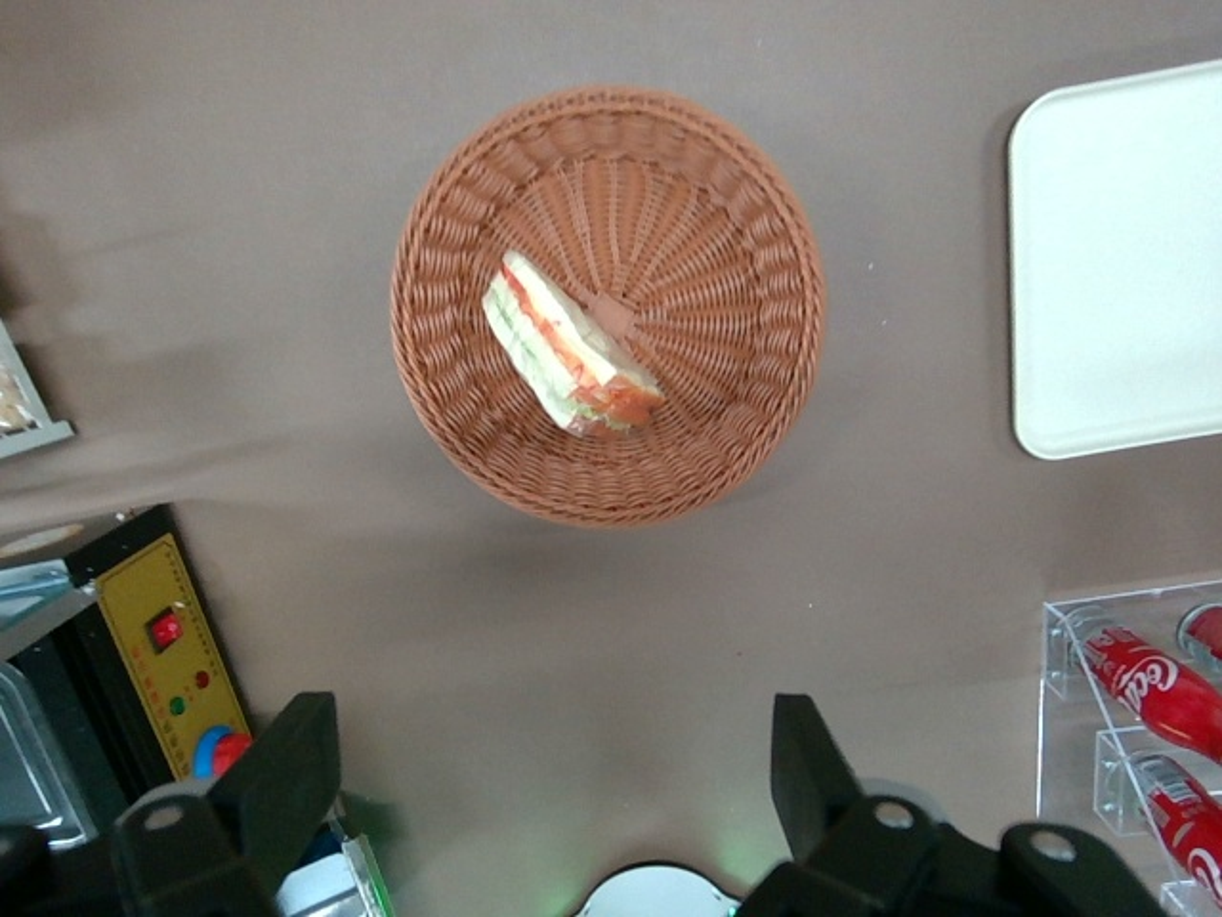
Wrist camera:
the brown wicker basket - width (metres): 0.288
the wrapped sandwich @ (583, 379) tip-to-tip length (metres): 0.132
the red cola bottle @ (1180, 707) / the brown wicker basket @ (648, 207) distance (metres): 0.507
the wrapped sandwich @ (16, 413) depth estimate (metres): 0.549
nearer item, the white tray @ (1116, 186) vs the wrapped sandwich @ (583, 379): wrapped sandwich
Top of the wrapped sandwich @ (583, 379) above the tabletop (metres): 0.130
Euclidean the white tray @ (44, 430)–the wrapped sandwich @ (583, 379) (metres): 0.425
